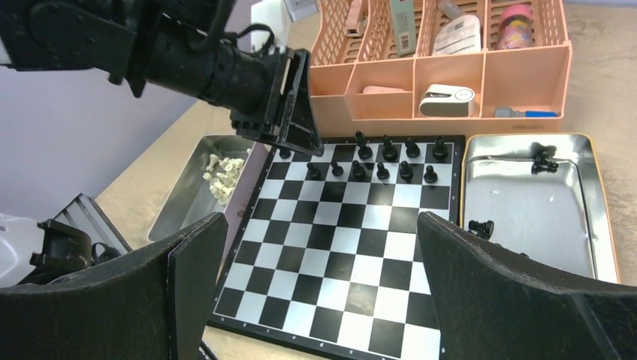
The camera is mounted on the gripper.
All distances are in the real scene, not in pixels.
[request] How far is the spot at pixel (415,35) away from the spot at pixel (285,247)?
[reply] My estimate is 418 mm.
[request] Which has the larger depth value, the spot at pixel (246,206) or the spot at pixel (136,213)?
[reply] That would be the spot at pixel (136,213).
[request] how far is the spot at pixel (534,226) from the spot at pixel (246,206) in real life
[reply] They're about 351 mm apart.
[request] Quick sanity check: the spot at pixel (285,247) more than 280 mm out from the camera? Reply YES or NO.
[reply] YES.
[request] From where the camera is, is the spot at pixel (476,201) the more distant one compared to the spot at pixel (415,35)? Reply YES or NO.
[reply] NO.
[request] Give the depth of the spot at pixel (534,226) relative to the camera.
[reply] About 335 mm from the camera.
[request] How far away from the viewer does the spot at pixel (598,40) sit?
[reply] The spot at pixel (598,40) sits about 442 mm away.
